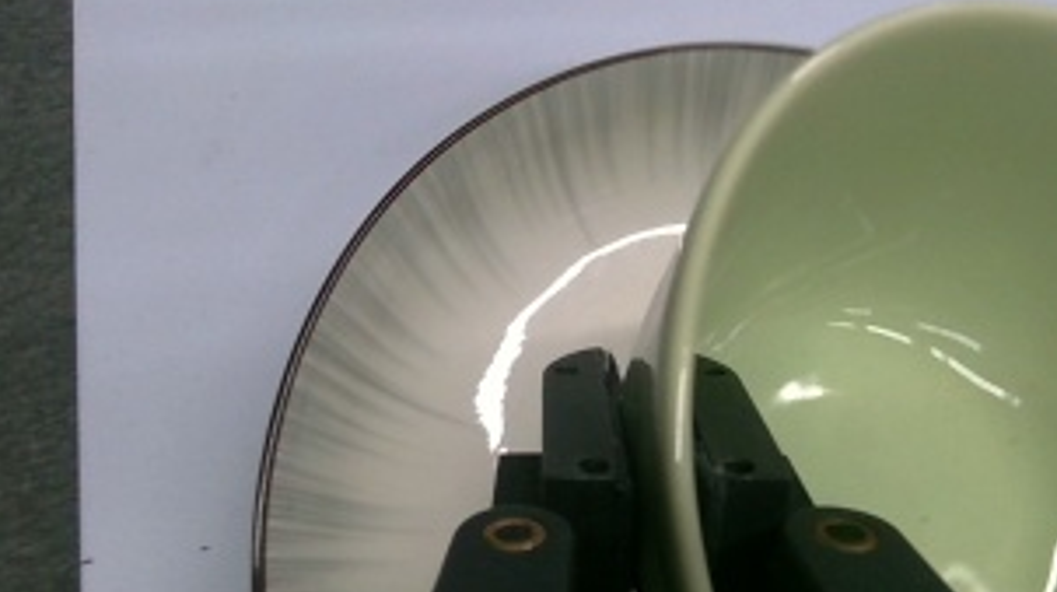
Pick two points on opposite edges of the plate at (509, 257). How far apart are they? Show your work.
Real size ≈ 12.3 cm
Edges: (256, 579), (695, 47)
Size in pixels = sqrt((695 - 256)^2 + (579 - 47)^2) = 690 px
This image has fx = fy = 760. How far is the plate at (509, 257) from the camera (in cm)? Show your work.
Depth = focal length * real size / size in pixels = 760 * 12.3 / 690 = 13.5 cm
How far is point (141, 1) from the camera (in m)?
0.166
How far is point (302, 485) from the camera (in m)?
0.120
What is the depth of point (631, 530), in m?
0.077
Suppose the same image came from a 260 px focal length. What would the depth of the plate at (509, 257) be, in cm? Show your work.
Depth = focal length * real size / size in pixels = 260 * 12.3 / 690 = 4.6 cm
